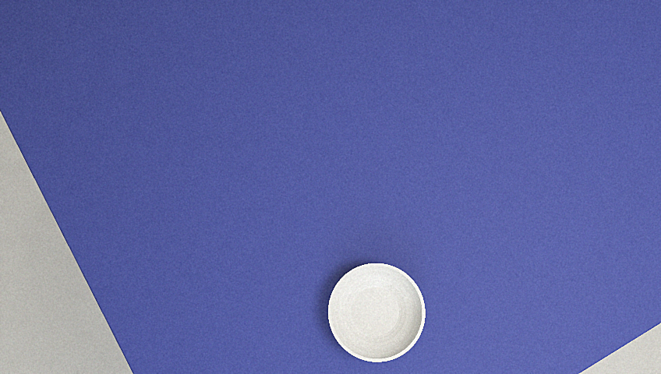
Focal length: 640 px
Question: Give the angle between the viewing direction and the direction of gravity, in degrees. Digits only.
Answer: 10

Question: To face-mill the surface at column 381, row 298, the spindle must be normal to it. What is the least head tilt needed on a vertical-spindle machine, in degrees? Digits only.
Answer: 0

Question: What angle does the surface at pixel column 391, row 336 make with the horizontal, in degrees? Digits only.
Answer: 33

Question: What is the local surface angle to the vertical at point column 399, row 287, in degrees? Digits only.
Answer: 51

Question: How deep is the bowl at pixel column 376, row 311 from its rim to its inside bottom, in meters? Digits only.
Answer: 0.02

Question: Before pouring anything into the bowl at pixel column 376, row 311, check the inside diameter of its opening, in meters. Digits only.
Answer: 0.09

